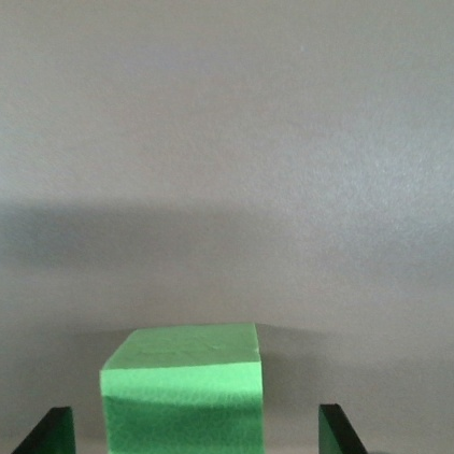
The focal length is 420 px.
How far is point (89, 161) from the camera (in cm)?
20.0
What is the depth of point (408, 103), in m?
0.19
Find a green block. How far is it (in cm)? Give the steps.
Position in the image: (181, 386)
Opposite edges: (107, 422), (261, 414)
Span in the image = sqrt((261 - 107)^2 + (422 - 414)^2) = 154 px
Physical span ≈ 5.6 cm
Depth = focal length * physical span / span in the image = 420 * 5.6 / 154 = 15.3 cm
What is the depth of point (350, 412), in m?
0.21
